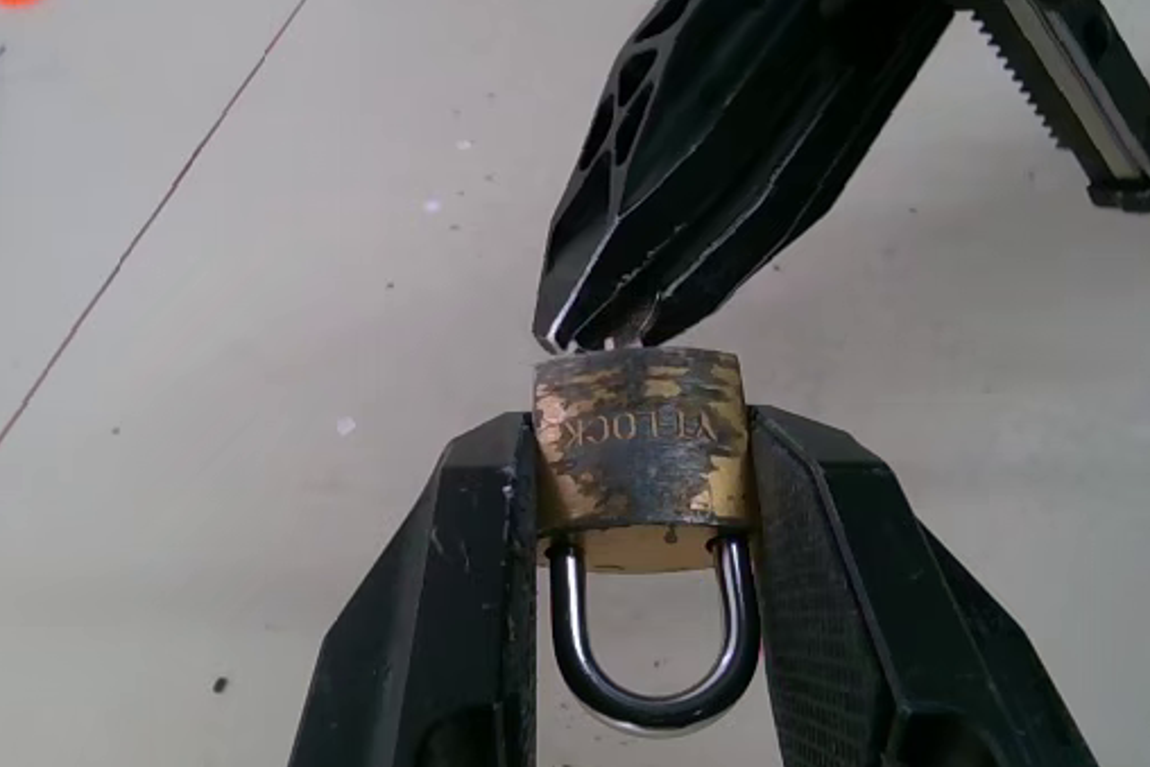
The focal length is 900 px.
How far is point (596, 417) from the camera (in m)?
0.095
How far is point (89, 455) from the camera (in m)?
0.231
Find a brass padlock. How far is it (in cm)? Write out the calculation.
Pixel: (648, 485)
Endpoints: (638, 350), (661, 734)
Span in the image = sqrt((661 - 638)^2 + (734 - 350)^2) = 385 px
True span: about 3.9 cm
Depth = focal length * true span / span in the image = 900 * 3.9 / 385 = 9.1 cm
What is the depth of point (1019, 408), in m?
0.208
